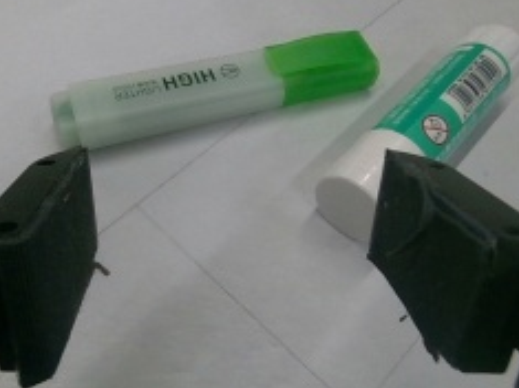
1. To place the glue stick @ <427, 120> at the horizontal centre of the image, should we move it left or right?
Left
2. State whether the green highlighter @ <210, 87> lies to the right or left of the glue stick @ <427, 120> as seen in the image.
Left
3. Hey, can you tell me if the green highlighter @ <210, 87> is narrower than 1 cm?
No
